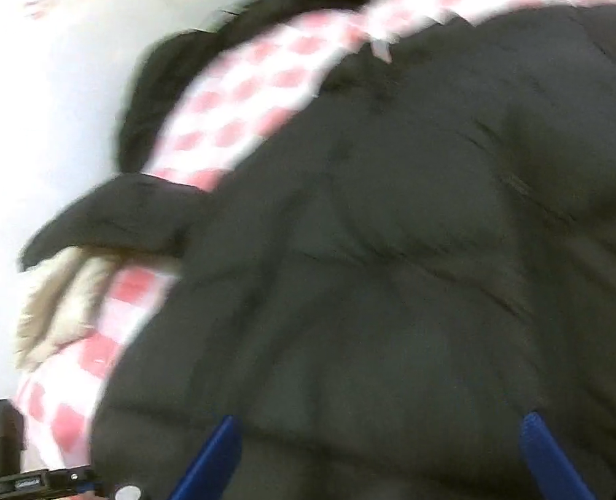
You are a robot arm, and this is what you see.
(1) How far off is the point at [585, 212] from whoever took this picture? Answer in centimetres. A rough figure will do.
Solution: 12
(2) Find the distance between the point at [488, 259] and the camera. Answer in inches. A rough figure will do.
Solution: 6
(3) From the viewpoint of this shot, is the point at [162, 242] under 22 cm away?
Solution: No.
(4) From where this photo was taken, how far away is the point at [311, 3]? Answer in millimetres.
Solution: 732
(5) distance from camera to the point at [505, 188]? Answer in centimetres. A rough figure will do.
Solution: 15
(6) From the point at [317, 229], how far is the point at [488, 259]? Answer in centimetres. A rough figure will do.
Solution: 11
